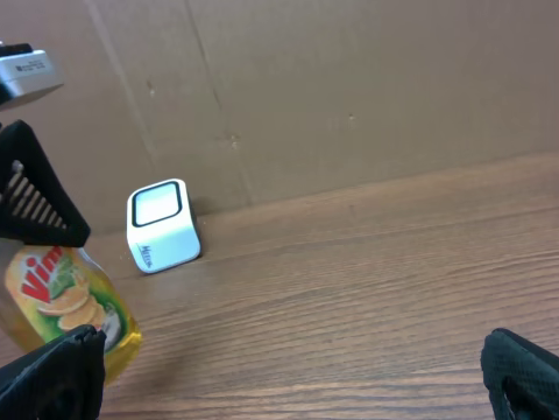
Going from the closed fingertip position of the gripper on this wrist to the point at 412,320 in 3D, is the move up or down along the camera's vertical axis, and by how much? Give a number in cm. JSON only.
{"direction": "down", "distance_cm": 6.5}

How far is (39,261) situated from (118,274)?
1.167ft

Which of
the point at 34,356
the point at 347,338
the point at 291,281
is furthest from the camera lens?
the point at 291,281

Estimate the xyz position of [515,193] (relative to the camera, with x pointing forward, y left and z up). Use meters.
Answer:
(0.473, -0.309, 0.022)

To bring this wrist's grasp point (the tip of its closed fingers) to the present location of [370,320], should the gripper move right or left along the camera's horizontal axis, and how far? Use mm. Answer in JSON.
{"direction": "right", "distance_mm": 80}

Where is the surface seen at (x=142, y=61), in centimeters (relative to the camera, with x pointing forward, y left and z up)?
(57.8, 20.5, 22.3)

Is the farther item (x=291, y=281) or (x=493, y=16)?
(x=493, y=16)

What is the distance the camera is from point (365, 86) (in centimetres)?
55.1

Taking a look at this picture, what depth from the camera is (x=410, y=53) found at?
521mm

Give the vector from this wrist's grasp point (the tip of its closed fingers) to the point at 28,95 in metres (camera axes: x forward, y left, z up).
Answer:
(0.125, 0.146, 0.099)

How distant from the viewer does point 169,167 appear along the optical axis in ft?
2.145

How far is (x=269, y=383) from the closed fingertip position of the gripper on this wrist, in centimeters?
24.8

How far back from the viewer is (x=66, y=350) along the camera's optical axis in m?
0.083

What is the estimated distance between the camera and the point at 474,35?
1.639 feet

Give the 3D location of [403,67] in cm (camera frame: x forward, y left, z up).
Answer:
(53.1, -17.9, 20.5)

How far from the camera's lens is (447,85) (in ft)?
1.751

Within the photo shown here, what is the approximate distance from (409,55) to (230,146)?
305 millimetres

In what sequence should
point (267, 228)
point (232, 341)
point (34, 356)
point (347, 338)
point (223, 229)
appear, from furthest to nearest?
point (223, 229)
point (267, 228)
point (232, 341)
point (347, 338)
point (34, 356)

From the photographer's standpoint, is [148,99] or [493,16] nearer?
[493,16]

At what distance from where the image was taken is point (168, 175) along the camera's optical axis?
66.1 cm

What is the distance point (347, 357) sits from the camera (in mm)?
317

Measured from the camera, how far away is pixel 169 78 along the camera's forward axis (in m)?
0.585

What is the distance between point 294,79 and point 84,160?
390 millimetres

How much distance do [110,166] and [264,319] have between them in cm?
43.5

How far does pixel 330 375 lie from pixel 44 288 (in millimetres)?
214

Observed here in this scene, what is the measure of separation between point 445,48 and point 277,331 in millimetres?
441

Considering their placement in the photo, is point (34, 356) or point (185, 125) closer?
point (34, 356)
